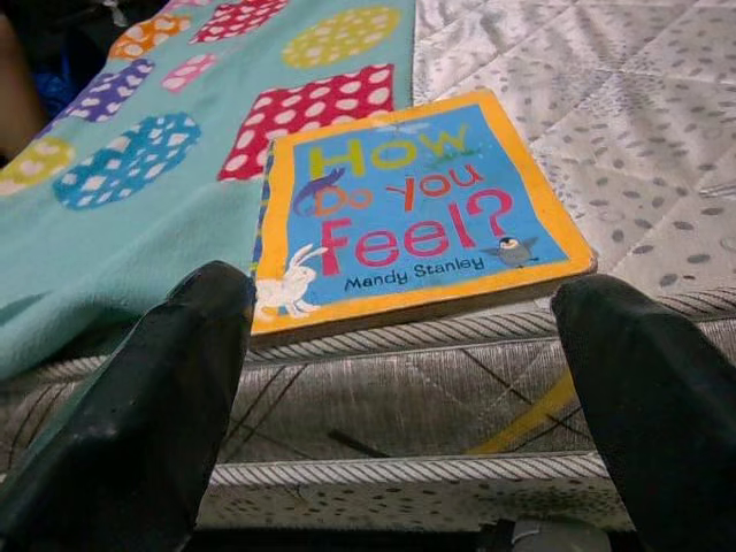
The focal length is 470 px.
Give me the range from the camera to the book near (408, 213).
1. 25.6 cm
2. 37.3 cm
1
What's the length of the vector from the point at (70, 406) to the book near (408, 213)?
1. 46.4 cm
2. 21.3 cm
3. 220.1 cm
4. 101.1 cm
2
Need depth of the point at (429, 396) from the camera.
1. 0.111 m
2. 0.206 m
2
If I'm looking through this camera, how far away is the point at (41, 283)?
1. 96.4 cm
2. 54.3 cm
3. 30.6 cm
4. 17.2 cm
3
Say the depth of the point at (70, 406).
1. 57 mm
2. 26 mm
1
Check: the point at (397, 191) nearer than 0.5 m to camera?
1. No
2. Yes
2
